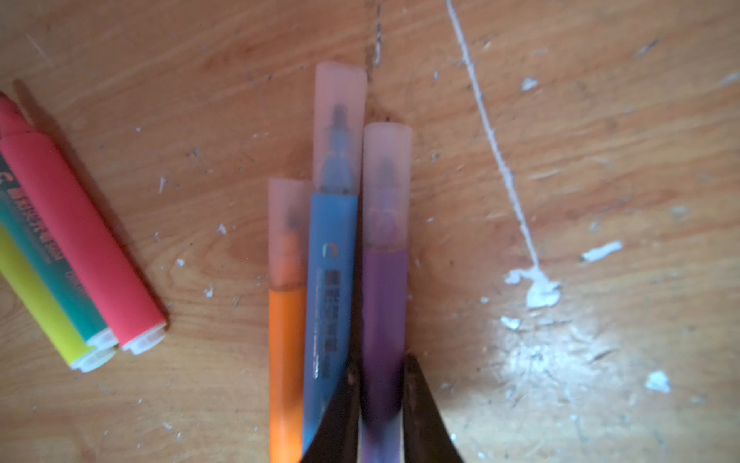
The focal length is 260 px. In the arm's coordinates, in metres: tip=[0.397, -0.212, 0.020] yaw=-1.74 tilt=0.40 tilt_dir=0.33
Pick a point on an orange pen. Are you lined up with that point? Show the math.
Orange pen: at (289, 195)
Spot straight below the gripper: (374, 373)
Offset right in the image ≈ -0.030 m
Offset up in the image ≈ 0.060 m
Image right, in the arm's axes = (cos(yaw), sin(yaw)) = (cos(-1.74), sin(-1.74)) = (-0.168, -0.986)
Image up, in the arm's axes = (-sin(yaw), cos(yaw)) = (0.986, -0.168)
Move = offset right × image right + offset up × image up = -0.030 × (-0.168, -0.986) + 0.060 × (0.986, -0.168) = (0.064, 0.019) m
Goal = tip + move = (0.397, -0.212) + (0.064, 0.019) = (0.461, -0.193) m
Distance to move = √(0.064² + 0.019²) = 0.067 m
Lined up (within 0.02 m)? 0.067 ≥ 0.02, so no
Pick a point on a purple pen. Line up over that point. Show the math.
Purple pen: at (386, 159)
Spot straight below the gripper: (374, 373)
Offset right in the image ≈ 0.004 m
Offset up in the image ≈ 0.070 m
Image right, in the arm's axes = (cos(yaw), sin(yaw)) = (cos(-1.74), sin(-1.74)) = (-0.168, -0.986)
Image up, in the arm's axes = (-sin(yaw), cos(yaw)) = (0.986, -0.168)
Move = offset right × image right + offset up × image up = 0.004 × (-0.168, -0.986) + 0.070 × (0.986, -0.168) = (0.068, -0.016) m
Goal = tip + move = (0.397, -0.212) + (0.068, -0.016) = (0.465, -0.228) m
Distance to move = √(0.068² + (-0.016)²) = 0.070 m
Lined up to begin with (within 0.02 m)? 0.070 ≥ 0.02, so no
